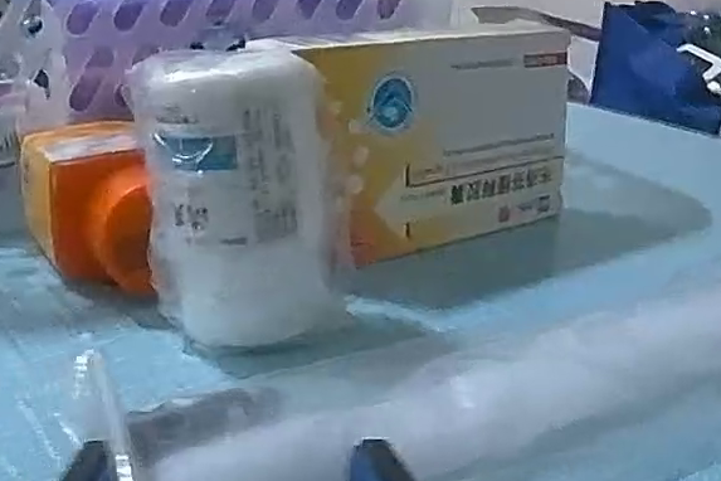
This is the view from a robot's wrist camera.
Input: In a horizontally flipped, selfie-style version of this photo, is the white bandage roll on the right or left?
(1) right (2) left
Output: (1) right
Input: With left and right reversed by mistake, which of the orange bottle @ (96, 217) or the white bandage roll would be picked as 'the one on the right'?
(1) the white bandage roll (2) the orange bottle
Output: (2) the orange bottle
